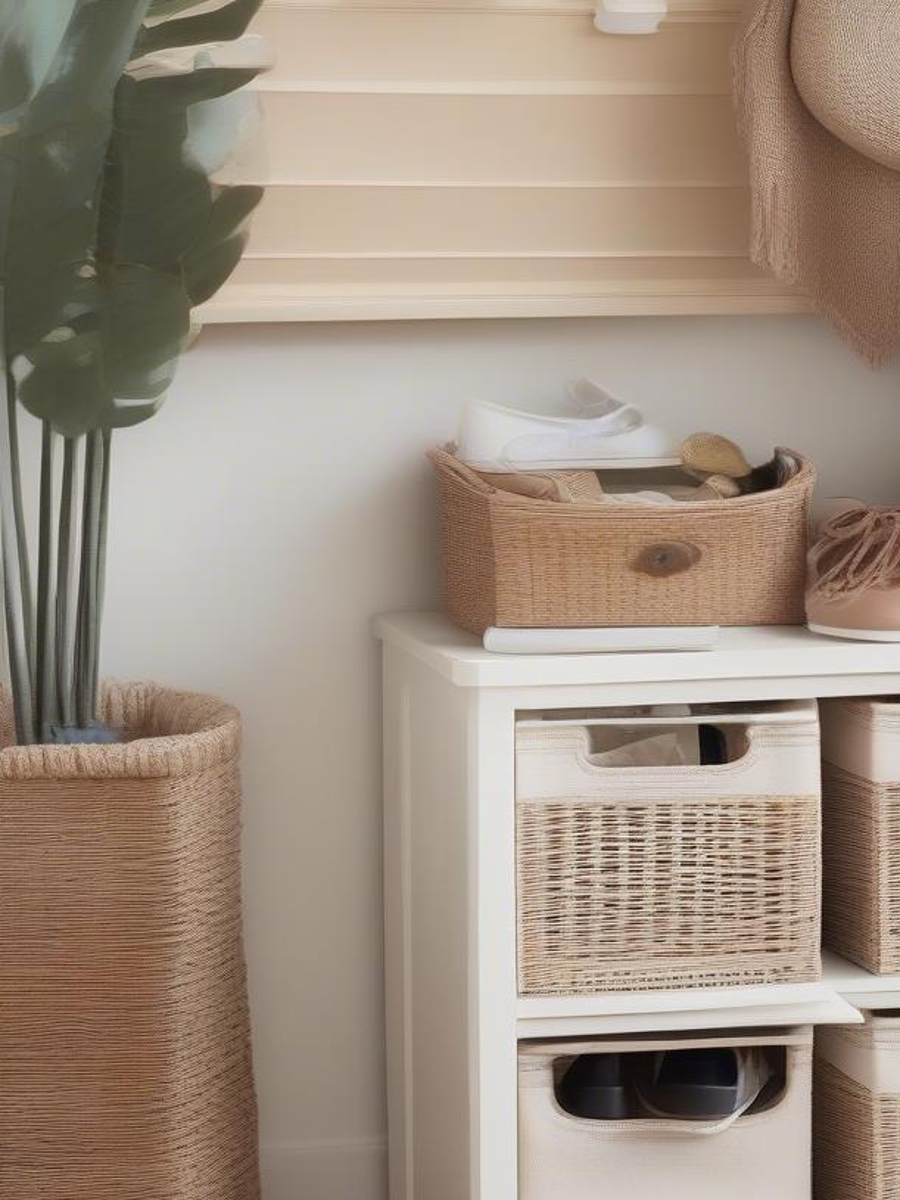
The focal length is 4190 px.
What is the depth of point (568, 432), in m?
4.069
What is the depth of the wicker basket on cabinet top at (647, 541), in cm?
383.7
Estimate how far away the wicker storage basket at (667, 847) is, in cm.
375.2
